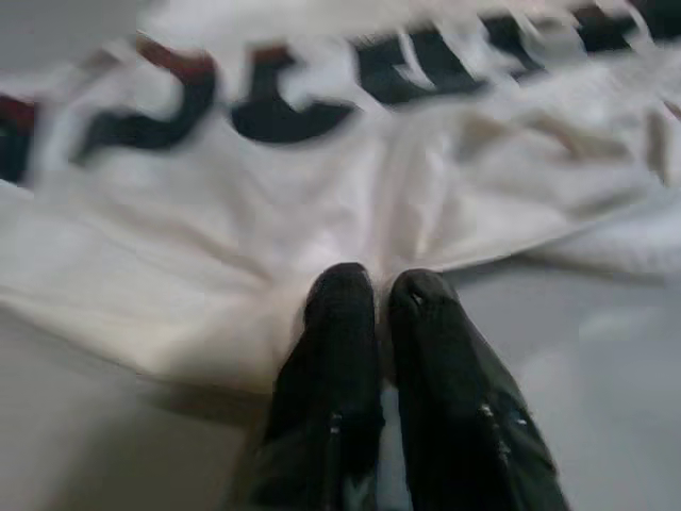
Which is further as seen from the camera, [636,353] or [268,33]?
[268,33]

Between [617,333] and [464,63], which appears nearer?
[617,333]

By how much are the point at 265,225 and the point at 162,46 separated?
17.6cm

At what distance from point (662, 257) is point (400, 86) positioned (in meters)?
0.135

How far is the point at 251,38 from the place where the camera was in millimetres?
257

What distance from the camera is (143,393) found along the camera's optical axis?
110mm

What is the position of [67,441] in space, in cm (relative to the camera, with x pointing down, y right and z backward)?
(4.6, -6.8, -10.6)

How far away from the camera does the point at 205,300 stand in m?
0.123

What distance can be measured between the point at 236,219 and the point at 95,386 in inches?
2.48

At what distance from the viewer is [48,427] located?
10.9cm

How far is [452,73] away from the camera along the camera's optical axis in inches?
8.78

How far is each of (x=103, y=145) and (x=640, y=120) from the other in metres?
0.223

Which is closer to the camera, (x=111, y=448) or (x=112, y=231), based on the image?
(x=111, y=448)

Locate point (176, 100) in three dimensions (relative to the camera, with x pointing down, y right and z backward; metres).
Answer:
(-0.075, -0.081, -0.210)

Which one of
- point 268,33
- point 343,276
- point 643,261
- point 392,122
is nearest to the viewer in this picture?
point 343,276

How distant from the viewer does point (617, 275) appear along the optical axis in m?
0.126

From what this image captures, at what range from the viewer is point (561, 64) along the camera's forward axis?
0.222m

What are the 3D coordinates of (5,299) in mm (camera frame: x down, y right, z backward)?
(13, -99, -126)

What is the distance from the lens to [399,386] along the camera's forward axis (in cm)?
7.7

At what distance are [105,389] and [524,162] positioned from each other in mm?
140

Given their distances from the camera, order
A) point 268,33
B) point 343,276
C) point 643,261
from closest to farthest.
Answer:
point 343,276 < point 643,261 < point 268,33

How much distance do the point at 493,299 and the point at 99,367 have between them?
10.9cm

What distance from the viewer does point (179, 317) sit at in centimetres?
12.0
